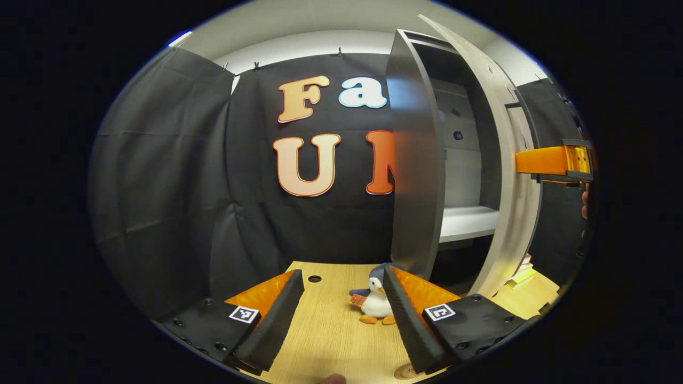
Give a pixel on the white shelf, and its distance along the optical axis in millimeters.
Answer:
(467, 224), 330 millimeters

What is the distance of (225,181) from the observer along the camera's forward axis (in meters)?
0.702

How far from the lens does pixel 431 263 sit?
28.7cm

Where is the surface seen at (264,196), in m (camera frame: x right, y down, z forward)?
(-0.407, 0.006, 0.821)

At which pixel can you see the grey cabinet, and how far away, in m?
(416, 160), 0.369 m

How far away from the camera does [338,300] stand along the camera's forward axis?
50.7 centimetres

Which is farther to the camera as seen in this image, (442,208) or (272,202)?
(272,202)

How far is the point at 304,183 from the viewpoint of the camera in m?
0.767

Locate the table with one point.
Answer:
(331, 330)

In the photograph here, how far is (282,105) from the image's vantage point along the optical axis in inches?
28.86

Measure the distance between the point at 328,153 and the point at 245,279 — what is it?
85.0cm

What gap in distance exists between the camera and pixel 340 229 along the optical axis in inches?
30.70

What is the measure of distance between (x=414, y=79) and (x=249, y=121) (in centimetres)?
81.2

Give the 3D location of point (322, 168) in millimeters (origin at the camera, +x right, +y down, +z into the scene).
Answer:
(-97, -134, 752)

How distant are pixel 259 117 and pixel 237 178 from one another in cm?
38.5

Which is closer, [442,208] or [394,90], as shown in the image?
[442,208]

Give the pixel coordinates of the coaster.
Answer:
(406, 372)

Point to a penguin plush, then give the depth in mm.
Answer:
(375, 302), 381 mm

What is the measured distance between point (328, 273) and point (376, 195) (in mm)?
453

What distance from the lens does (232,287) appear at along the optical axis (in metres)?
0.614

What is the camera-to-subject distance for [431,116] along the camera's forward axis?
252mm

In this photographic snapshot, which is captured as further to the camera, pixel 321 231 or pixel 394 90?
pixel 321 231
